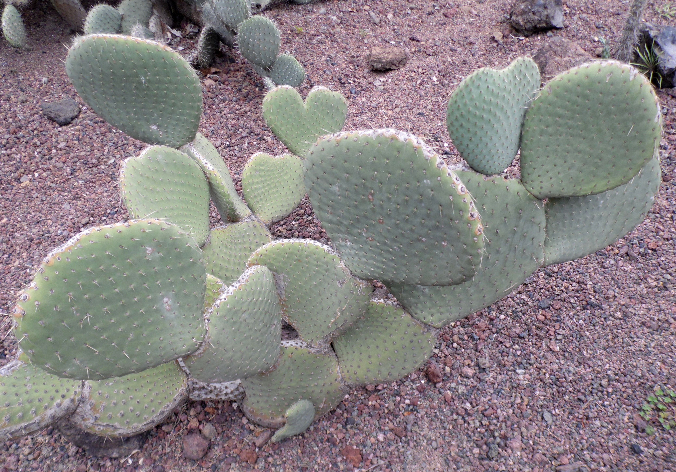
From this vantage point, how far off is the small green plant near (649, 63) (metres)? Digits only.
1.705
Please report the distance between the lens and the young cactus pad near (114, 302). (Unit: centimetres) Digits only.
77.4
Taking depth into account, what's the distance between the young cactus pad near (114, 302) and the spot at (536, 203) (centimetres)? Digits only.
79.4
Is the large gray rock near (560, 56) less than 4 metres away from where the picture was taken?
Yes
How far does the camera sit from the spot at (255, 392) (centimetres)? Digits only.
103.2
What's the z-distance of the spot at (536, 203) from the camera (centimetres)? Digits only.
92.9
